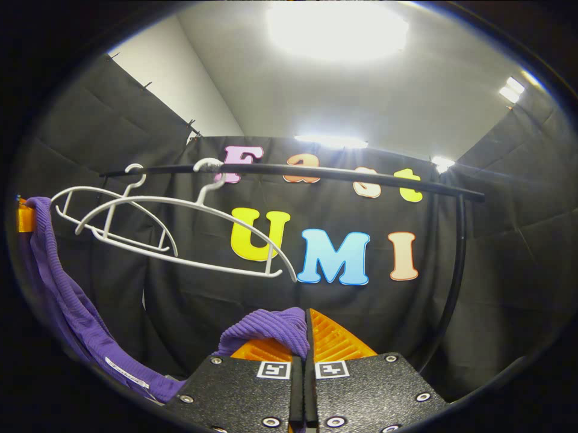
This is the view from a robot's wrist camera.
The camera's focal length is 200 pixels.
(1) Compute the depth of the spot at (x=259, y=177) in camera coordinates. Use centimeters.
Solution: 108.5 centimeters
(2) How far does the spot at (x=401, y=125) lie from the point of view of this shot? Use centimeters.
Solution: 204.6 centimeters
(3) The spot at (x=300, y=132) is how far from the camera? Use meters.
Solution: 2.672 meters
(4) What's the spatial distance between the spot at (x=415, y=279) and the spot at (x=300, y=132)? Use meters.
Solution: 2.651 meters
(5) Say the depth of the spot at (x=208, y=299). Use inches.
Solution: 32.8 inches
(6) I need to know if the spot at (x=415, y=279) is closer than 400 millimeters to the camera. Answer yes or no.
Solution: no
